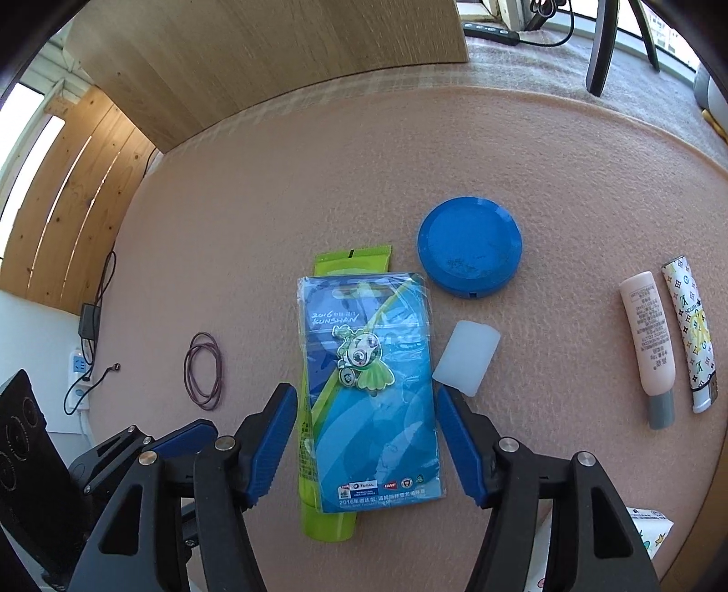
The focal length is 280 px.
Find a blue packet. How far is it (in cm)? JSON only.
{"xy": [365, 327], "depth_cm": 11.7}
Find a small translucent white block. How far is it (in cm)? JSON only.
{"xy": [466, 358], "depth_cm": 11.2}
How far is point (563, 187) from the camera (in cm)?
11.5
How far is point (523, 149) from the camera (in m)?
0.128
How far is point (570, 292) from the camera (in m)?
0.107
